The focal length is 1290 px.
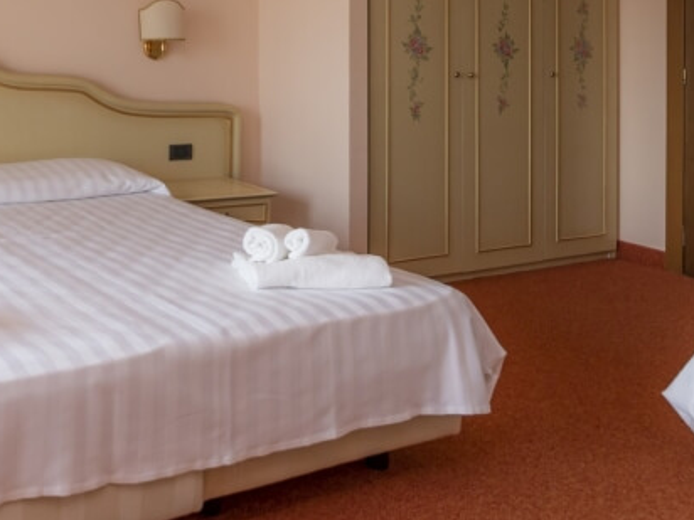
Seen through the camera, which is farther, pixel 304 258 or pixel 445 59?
pixel 445 59

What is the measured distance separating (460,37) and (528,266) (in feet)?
3.59

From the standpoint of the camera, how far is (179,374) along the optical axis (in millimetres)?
2552

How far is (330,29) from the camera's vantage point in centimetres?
525

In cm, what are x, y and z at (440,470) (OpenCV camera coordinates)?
(22, 52, 326)

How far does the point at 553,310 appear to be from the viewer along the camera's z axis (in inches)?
204

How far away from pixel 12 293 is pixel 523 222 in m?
3.35

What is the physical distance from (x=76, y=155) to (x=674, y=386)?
2612 millimetres

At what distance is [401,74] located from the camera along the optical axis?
5.39 m

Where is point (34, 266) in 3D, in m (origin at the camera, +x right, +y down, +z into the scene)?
(-0.80, 0.02, 3.27)

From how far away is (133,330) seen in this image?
8.60ft

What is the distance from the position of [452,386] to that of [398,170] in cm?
248

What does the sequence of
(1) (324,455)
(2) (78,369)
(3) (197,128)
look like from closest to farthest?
(2) (78,369) < (1) (324,455) < (3) (197,128)

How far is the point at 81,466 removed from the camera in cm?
240

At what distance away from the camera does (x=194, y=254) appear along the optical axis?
3.47 metres

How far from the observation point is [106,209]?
4.28m

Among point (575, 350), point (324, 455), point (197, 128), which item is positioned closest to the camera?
point (324, 455)

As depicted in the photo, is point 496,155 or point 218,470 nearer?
point 218,470

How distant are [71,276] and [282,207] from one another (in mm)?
2488

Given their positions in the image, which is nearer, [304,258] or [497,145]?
[304,258]

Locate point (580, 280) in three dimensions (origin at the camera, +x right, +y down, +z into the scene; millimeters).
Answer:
(958, 88, 5767)

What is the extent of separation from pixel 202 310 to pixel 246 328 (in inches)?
5.8

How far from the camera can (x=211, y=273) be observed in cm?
322
